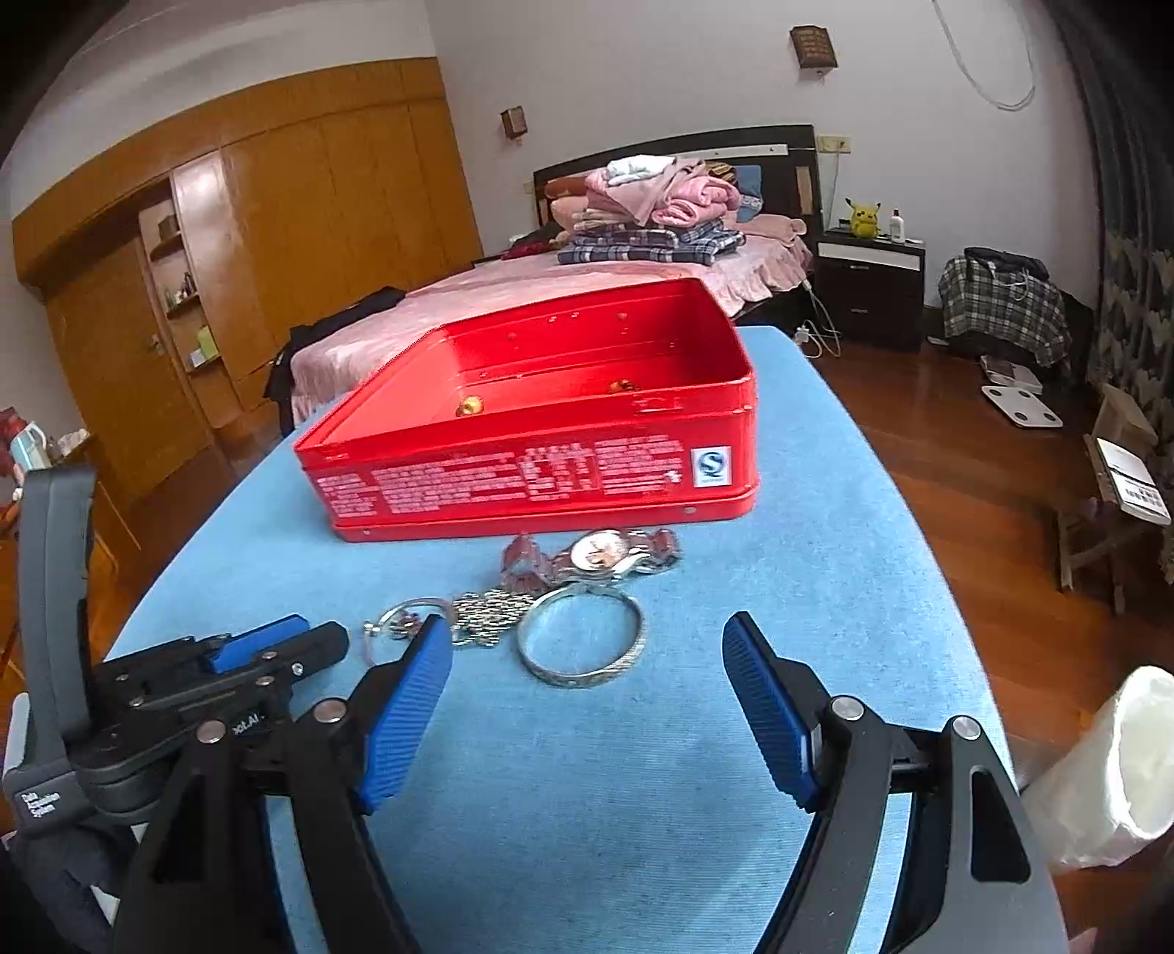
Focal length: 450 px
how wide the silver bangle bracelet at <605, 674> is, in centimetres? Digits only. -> 5.0
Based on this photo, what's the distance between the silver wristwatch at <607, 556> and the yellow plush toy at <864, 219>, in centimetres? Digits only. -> 200.5
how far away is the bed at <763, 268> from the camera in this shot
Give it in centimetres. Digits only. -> 144.6
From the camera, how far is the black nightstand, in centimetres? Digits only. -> 144.9
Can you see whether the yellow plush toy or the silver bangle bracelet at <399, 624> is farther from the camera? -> yellow plush toy
